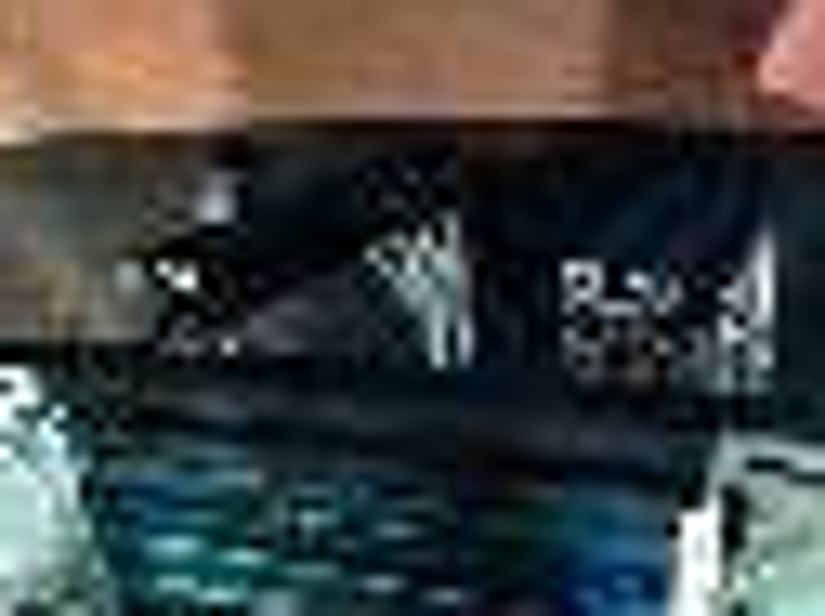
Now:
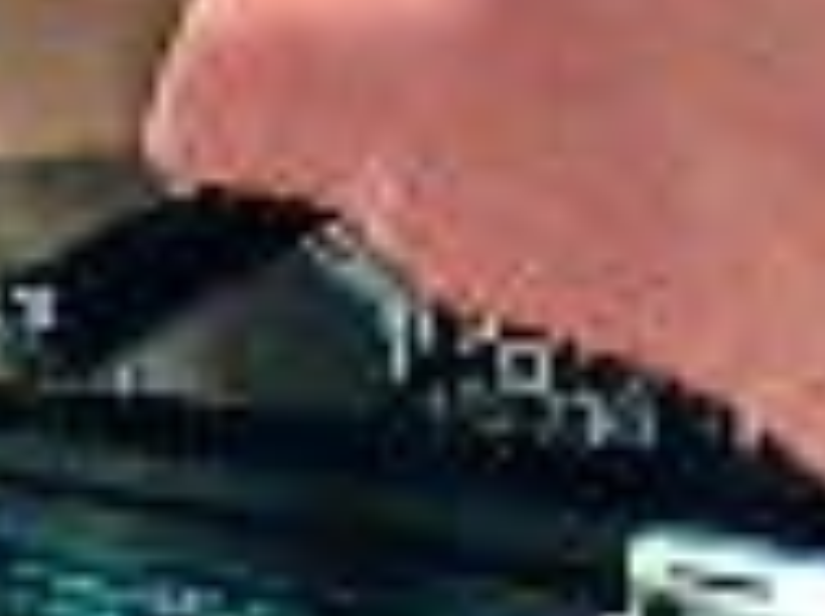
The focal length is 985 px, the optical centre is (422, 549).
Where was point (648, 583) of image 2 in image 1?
[724, 480]
